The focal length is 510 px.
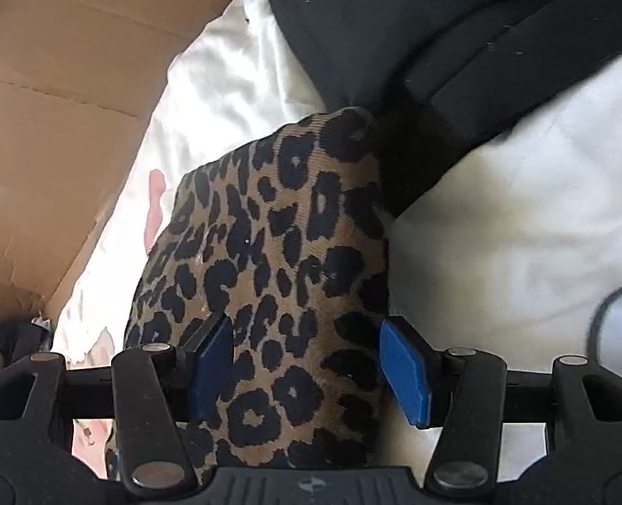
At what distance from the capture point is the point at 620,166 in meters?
0.132

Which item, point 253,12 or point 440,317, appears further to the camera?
point 253,12

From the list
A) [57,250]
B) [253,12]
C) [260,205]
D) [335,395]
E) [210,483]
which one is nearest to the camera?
[210,483]

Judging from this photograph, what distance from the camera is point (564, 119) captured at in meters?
0.146

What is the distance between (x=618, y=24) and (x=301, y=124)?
0.117 m

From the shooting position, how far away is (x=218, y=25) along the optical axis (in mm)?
372

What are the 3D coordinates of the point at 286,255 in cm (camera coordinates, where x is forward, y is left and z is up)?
(18.0, 0.9, -0.1)

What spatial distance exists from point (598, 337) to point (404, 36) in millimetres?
117

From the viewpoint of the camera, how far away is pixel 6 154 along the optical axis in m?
0.538

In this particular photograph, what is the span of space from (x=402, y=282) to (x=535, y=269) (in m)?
0.057

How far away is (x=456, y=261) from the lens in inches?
7.14

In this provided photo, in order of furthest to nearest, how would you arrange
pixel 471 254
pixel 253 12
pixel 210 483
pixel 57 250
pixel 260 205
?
pixel 57 250 → pixel 253 12 → pixel 260 205 → pixel 471 254 → pixel 210 483

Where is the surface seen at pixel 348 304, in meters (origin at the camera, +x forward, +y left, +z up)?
(0.159, -0.012, -0.016)

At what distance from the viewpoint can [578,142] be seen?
0.142m

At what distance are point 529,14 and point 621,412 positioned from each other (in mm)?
125

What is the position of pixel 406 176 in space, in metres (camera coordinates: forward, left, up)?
(0.201, -0.038, 0.030)

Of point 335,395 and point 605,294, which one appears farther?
point 335,395

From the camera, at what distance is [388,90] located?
181 mm

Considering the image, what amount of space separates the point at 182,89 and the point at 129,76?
0.122m

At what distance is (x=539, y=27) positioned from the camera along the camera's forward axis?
13.7 cm

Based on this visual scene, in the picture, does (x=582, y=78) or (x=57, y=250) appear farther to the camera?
(x=57, y=250)

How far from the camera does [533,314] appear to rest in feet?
0.489

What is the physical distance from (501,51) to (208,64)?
269 mm
